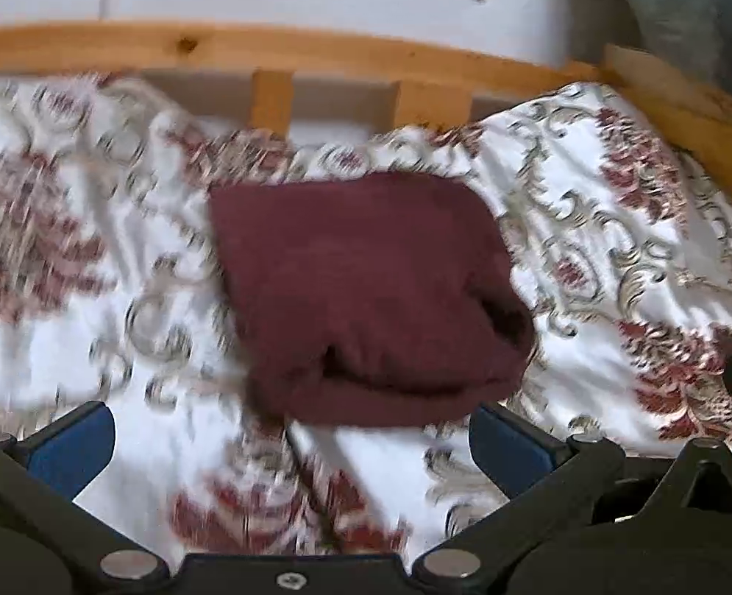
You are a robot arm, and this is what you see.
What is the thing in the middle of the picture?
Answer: A folded maroon cloth
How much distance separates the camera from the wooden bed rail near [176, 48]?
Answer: ~555 mm
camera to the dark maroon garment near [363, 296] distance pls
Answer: ~315 mm
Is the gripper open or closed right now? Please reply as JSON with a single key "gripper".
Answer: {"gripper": "open"}
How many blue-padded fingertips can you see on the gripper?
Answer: Two
